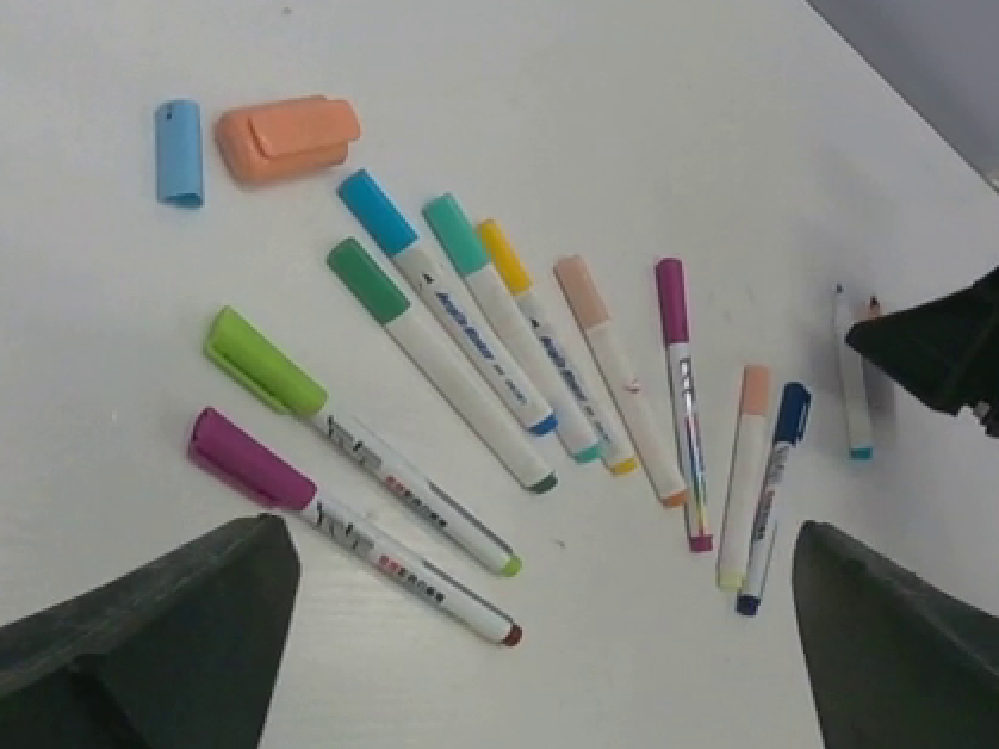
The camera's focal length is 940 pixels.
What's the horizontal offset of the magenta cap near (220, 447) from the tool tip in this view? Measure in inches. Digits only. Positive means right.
-3.8
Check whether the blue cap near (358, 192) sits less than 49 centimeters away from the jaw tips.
yes
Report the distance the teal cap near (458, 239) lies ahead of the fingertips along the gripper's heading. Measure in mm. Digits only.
198
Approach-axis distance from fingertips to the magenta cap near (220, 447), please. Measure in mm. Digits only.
84
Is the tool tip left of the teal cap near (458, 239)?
no
